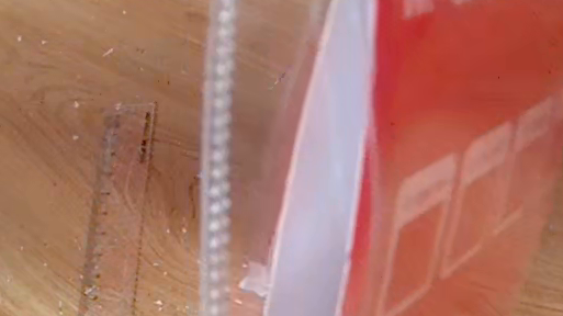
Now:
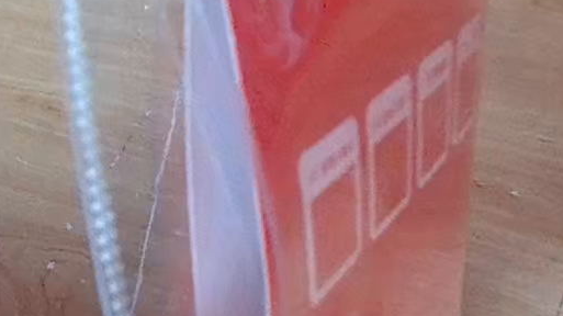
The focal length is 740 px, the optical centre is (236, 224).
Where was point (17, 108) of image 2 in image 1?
[187, 23]
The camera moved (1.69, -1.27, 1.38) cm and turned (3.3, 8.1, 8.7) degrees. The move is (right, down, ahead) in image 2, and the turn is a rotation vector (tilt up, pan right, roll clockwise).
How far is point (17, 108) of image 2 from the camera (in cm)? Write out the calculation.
In image 1: (187, 23)
Lens distortion: small, but non-square pixels can throw off triangulation
Depth by eye ≈ 37.3 cm
